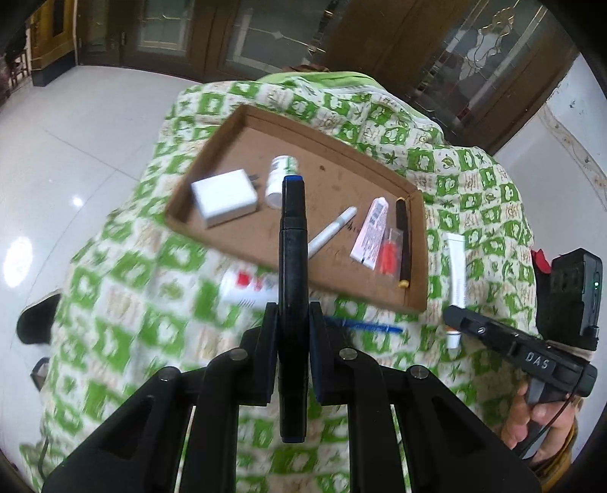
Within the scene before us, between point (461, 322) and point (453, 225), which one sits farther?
point (453, 225)

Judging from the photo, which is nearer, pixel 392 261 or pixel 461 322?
pixel 461 322

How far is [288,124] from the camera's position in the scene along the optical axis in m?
0.293

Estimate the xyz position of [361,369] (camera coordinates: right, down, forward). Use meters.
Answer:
(0.023, 0.040, 0.068)

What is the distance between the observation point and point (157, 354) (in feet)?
0.512

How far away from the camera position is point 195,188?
0.688ft

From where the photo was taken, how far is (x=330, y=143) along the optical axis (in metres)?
0.306

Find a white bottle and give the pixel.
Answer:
(280, 180)

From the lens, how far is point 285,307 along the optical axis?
10.6cm

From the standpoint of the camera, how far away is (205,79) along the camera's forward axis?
3.382 ft

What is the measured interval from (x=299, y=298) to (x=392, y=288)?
8.26 inches

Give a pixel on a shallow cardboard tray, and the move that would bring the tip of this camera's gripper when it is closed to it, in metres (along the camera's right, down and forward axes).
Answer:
(334,159), offset (0.062, -0.168, 0.194)

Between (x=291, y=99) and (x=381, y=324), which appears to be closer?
(x=381, y=324)

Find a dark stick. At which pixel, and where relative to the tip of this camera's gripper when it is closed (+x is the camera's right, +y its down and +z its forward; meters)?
(403, 242), offset (0.152, -0.044, 0.167)

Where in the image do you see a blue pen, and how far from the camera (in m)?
[364,325], 0.244 m

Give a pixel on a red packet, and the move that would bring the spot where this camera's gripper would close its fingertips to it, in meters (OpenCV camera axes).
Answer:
(388,254), offset (0.123, -0.029, 0.153)

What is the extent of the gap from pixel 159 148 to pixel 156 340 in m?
0.300

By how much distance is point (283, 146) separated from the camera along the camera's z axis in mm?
307

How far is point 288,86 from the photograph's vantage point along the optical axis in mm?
295

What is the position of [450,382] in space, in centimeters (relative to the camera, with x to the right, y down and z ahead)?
(20.2, 17.0, 21.3)

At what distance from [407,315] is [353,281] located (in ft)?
0.315

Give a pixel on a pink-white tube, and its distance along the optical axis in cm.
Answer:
[372,235], 28.4 cm

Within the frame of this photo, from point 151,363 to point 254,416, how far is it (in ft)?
0.326
